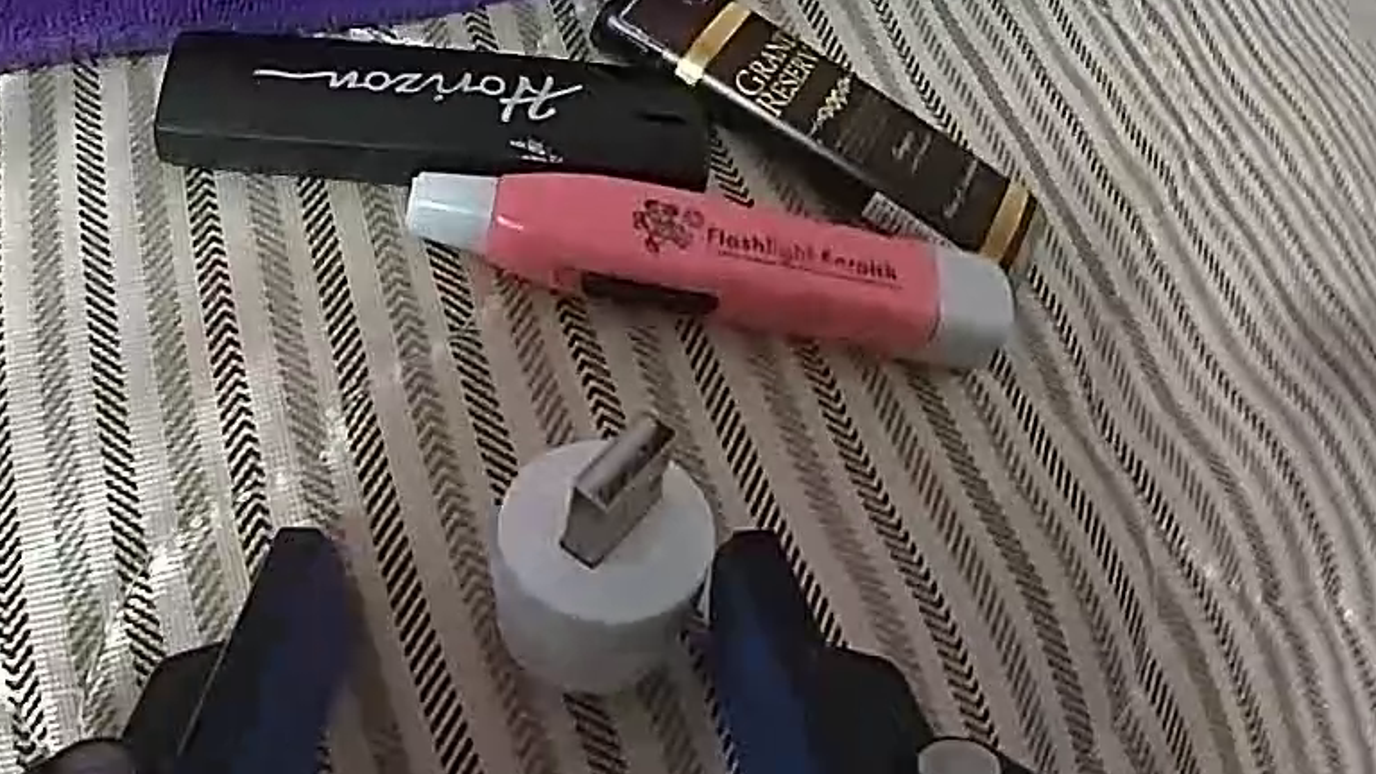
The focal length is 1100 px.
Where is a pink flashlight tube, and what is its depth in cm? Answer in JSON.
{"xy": [710, 266], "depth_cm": 14.5}
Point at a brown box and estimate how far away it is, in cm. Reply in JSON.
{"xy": [817, 113], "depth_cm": 16.7}
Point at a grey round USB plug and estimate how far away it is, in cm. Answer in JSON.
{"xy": [597, 592], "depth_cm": 10.7}
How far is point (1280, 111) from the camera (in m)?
0.213
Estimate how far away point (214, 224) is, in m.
0.149
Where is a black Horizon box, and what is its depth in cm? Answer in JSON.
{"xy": [423, 113], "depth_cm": 15.1}
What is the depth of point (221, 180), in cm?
15.2
